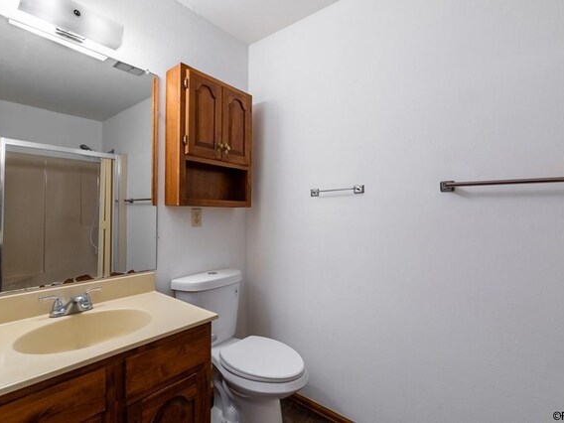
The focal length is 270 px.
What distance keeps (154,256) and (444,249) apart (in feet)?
4.82

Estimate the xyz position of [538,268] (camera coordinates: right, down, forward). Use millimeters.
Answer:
(1021, 228, 1109)

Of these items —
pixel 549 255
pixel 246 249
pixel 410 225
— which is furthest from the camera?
pixel 246 249

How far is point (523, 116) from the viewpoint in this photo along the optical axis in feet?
3.73

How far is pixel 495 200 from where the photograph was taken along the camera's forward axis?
3.90ft

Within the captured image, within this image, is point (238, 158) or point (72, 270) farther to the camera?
point (238, 158)

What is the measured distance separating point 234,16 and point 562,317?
2.25 meters

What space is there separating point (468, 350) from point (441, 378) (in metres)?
0.19

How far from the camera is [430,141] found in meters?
1.33

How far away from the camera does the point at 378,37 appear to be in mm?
1473

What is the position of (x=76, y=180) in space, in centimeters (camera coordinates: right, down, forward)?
(-92, -14, 122)

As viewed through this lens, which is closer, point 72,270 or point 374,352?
point 72,270

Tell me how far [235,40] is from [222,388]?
2229 mm

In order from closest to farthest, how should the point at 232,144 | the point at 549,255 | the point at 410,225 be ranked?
the point at 549,255 < the point at 410,225 < the point at 232,144

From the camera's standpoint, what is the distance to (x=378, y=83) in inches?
58.0

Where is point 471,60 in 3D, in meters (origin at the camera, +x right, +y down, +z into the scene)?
(0.84, -0.67, 1.24)

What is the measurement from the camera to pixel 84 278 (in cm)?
122

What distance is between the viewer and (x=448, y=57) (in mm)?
1287

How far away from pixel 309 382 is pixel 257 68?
2.17 meters

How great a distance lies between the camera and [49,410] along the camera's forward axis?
28.2 inches

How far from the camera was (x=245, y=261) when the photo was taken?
2.04 m

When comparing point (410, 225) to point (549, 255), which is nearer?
point (549, 255)

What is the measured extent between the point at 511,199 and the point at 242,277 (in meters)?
1.61
